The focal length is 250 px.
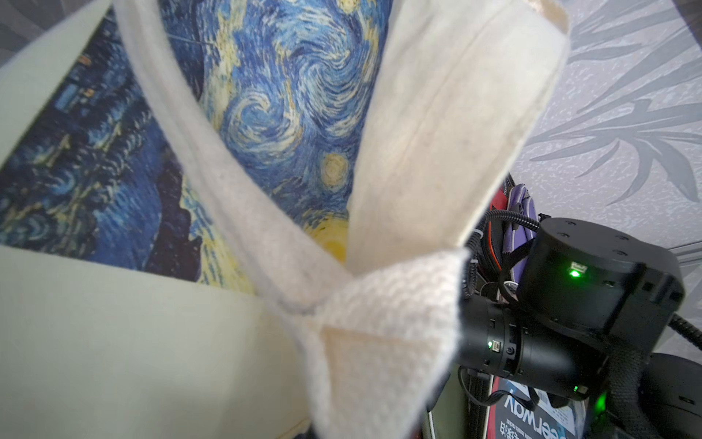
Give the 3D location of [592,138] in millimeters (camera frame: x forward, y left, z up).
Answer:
(503, -500, 154)

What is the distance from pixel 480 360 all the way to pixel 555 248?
0.308ft

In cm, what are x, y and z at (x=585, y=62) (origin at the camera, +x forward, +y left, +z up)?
(41.6, -40.2, 24.8)

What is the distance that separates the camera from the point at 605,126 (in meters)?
0.481

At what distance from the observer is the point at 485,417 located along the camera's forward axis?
27.5 cm

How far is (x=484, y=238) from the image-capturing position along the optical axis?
406 millimetres

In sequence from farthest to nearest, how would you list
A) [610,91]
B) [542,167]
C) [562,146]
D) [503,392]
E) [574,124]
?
1. [542,167]
2. [562,146]
3. [574,124]
4. [610,91]
5. [503,392]

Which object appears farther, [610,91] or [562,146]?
[562,146]

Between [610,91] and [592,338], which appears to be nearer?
[592,338]

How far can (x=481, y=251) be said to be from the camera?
0.406 m

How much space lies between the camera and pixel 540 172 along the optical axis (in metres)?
0.585

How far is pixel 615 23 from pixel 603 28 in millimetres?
13

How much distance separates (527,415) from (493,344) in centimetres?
21.3

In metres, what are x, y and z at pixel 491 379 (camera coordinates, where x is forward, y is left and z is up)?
(0.292, -0.170, -0.180)

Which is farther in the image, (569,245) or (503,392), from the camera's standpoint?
(503,392)

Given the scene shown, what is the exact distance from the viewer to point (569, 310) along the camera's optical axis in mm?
155

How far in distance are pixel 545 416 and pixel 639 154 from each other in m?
0.537

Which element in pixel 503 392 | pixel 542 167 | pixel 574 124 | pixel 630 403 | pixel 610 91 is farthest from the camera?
pixel 542 167

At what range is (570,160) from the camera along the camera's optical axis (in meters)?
0.546

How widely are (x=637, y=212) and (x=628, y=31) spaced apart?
44.4 cm

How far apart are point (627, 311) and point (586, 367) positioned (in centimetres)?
4.5

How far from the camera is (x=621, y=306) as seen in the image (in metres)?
0.145

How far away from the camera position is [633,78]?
1.366 ft
